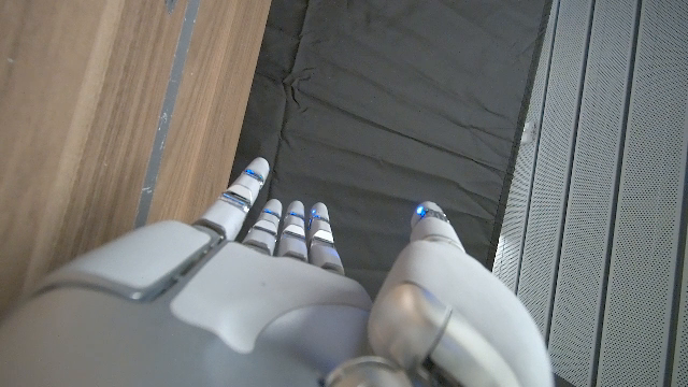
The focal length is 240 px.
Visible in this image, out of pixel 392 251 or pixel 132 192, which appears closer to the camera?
pixel 132 192

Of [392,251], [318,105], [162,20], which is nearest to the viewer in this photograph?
[162,20]

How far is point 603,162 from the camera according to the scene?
1.15 m

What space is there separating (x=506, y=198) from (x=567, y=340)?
88.8 centimetres

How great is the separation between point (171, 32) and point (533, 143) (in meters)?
1.89

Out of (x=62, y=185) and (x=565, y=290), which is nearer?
(x=62, y=185)

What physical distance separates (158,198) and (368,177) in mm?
503

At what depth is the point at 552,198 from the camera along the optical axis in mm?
1340

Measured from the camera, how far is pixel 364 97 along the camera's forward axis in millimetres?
655

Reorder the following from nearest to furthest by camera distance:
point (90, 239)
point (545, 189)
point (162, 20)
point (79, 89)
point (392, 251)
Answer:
point (79, 89)
point (90, 239)
point (162, 20)
point (392, 251)
point (545, 189)

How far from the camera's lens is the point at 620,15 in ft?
3.89

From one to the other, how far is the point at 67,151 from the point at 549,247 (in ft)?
5.81

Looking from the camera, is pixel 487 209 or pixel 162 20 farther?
pixel 487 209

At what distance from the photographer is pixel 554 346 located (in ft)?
3.91

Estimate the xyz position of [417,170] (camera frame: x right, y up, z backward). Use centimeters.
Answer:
(23.4, 8.0, -71.3)

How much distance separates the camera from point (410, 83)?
0.70 metres

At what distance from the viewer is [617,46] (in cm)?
117.5

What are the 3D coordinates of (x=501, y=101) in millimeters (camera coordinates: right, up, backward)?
(538, 300, -791)

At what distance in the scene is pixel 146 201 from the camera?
21.6 centimetres

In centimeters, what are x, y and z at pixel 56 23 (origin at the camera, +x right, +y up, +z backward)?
(-13.5, 7.8, -11.4)

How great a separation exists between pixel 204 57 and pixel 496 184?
0.87m

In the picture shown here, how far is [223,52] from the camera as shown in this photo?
0.31m

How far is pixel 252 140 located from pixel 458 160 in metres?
0.61
